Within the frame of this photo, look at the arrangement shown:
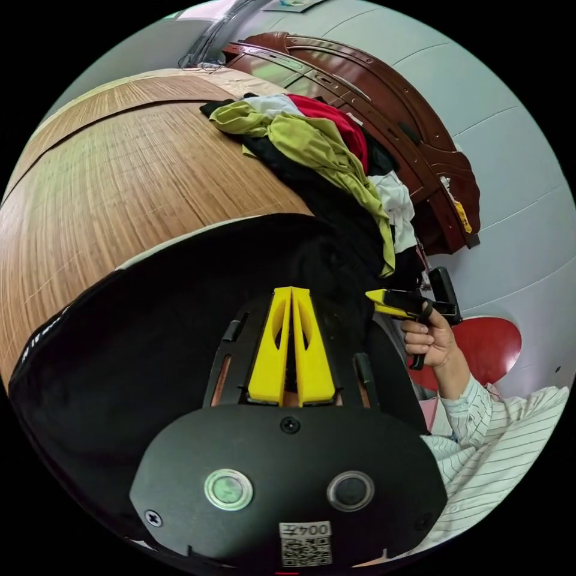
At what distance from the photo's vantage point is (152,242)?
0.184 meters

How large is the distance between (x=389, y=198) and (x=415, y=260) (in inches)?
15.43

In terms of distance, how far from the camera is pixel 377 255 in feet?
1.567

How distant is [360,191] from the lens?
1.327ft

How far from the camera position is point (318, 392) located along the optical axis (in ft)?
0.201

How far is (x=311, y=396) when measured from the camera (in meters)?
0.060

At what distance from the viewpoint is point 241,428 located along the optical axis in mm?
44

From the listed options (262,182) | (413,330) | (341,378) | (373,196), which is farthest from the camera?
(373,196)

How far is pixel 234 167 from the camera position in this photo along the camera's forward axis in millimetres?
306

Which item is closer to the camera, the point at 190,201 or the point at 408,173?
the point at 190,201

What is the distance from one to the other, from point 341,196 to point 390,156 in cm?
39.8

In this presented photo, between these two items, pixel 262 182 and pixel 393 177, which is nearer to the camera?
pixel 262 182

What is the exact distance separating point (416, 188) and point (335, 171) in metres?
0.732

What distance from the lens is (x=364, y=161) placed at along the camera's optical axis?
1.366ft

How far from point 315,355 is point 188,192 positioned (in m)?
0.321

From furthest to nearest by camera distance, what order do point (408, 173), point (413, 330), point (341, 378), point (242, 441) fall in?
1. point (408, 173)
2. point (413, 330)
3. point (341, 378)
4. point (242, 441)

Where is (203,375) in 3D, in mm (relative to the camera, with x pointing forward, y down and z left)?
(152, 88, 94)

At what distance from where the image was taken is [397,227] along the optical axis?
54.6 centimetres

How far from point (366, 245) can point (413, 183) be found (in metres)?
0.726

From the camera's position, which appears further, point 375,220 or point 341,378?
point 375,220

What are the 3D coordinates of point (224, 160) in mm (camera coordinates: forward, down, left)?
(295, -300, 153)

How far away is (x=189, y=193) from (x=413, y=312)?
0.415 m

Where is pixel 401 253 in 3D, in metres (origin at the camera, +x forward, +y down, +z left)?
(0.610, -0.165, -0.458)
